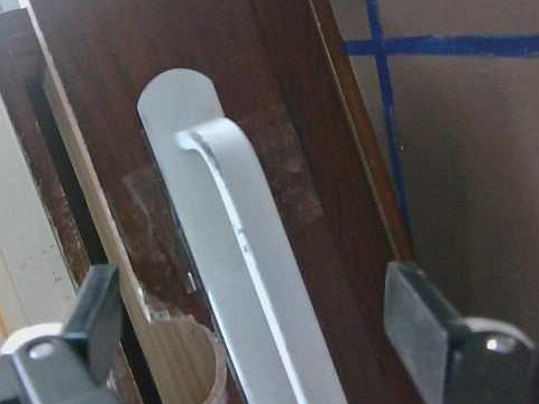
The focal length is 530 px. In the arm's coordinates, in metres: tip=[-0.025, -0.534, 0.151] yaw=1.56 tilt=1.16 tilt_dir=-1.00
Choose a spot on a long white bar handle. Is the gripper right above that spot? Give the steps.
Long white bar handle: pixel (235, 225)
Spot straight below the gripper: (260, 268)
Error right in the image: about -0.011 m
Error up in the image: about 0.011 m
Image right, in the arm's axes = (cos(yaw), sin(yaw)) = (cos(1.56), sin(1.56)) = (0.011, 1.000)
Image up, in the arm's axes = (-sin(yaw), cos(yaw)) = (-1.000, 0.011)
Move = error right * image right + error up * image up = -0.011 * (0.011, 1.000) + 0.011 * (-1.000, 0.011) = (-0.011, -0.011) m
New position = tip + move = (-0.025, -0.534) + (-0.011, -0.011) = (-0.036, -0.545) m
Distance to move = sqrt((-0.011)^2 + (-0.011)^2) = 0.016 m
Lined up (within 0.02 m)? 0.016 < 0.02, so yes
